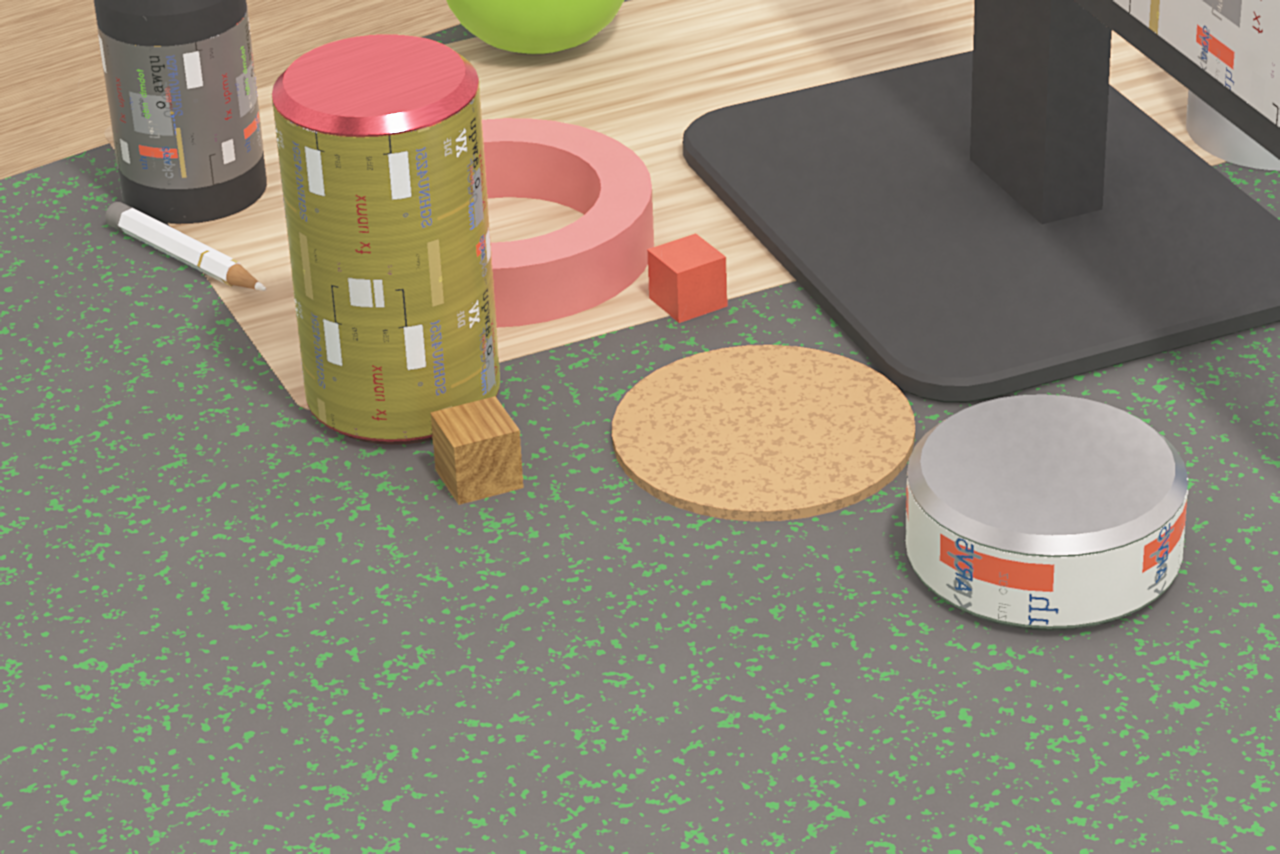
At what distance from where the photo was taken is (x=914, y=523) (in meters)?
0.936

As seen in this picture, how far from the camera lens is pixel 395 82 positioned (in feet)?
3.195

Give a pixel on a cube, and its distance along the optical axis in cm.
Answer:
(477, 450), 98.4 cm

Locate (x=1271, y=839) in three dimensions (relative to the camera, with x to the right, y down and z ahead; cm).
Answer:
(17.3, 11.3, 84.3)

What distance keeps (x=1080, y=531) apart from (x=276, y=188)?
0.397 metres

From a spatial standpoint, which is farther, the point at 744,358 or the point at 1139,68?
the point at 1139,68

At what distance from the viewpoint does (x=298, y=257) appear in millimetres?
995

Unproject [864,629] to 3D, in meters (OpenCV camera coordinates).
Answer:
(0.068, 0.061, 0.929)

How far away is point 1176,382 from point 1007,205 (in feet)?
0.383

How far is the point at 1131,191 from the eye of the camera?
1.127 meters

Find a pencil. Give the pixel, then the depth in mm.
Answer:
(180,246), 1122 mm

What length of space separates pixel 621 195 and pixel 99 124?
5.154 ft

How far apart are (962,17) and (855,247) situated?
0.698 ft

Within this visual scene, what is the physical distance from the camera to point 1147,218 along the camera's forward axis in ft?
3.643

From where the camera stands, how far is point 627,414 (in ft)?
3.364

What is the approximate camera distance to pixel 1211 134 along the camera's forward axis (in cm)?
116.6

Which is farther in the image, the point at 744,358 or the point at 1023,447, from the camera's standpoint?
the point at 744,358

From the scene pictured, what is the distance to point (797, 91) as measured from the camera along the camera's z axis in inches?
47.38

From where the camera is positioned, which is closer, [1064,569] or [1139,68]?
[1064,569]
